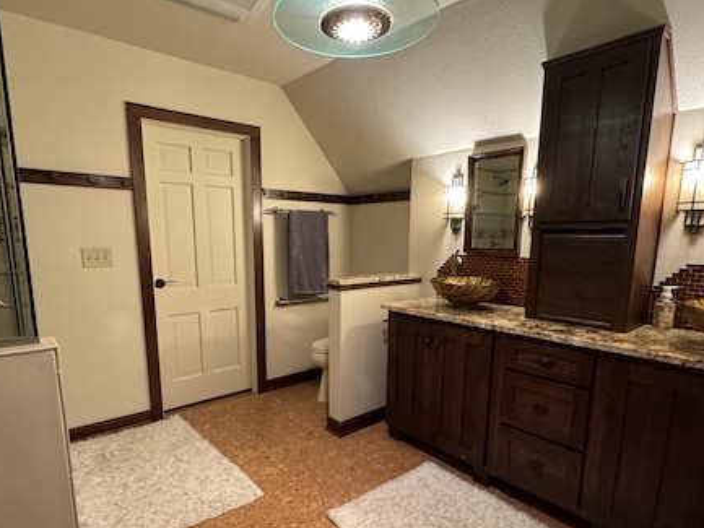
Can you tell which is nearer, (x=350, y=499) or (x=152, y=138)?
(x=350, y=499)

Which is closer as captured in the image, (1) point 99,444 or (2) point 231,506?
(2) point 231,506

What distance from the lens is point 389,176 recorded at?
11.4 feet

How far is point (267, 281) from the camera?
3312mm

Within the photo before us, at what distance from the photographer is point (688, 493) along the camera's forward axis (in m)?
1.44

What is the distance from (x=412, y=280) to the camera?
9.82ft

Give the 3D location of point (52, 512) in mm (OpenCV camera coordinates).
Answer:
(-853, 712, 1054)

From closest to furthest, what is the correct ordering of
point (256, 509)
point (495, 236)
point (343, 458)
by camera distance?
point (256, 509)
point (343, 458)
point (495, 236)

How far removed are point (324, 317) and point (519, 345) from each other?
209 cm

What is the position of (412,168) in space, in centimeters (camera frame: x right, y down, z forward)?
(46, -71, 328)

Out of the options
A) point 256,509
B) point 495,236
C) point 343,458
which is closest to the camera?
point 256,509

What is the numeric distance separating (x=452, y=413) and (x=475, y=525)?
0.56m

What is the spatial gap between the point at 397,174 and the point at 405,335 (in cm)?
154

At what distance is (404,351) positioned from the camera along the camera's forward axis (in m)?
2.42

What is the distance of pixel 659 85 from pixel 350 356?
1998 millimetres

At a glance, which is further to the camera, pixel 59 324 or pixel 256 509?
pixel 59 324

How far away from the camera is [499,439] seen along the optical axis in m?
1.98

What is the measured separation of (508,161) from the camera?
8.87 ft

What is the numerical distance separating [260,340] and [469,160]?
2.07 metres

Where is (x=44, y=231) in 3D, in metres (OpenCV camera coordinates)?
(-1.78, -0.17, 2.33)

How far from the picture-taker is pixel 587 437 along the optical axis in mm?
1691

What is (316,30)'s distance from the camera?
1417 millimetres

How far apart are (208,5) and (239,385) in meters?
2.57
